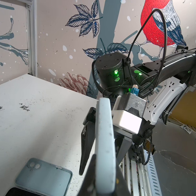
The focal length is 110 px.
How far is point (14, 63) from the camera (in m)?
0.676
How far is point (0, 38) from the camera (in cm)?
55.8
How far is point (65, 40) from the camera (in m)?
0.690
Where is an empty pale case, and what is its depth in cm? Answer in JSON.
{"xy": [43, 176], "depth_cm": 33.8}
